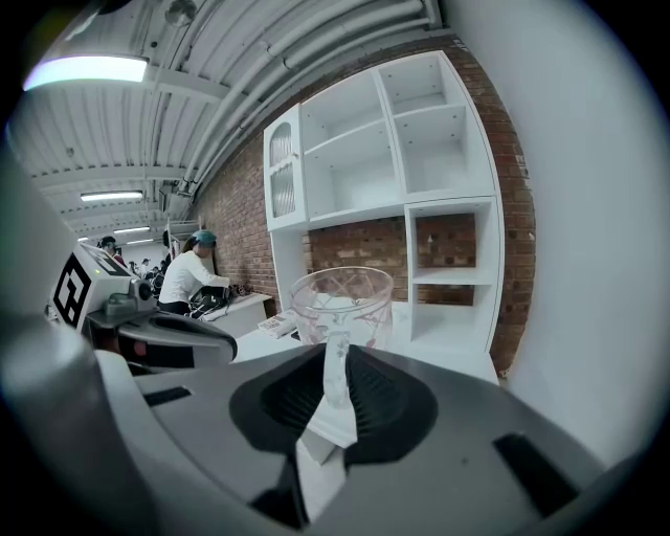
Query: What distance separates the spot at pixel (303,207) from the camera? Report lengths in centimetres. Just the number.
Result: 67.8
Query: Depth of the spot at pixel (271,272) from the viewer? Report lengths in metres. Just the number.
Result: 1.430
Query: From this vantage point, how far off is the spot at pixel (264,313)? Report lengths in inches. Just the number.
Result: 54.7
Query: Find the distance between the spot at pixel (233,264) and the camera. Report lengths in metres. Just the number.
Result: 1.906
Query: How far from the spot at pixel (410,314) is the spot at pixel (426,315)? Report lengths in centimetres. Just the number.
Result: 26.1
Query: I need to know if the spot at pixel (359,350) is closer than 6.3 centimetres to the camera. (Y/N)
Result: N
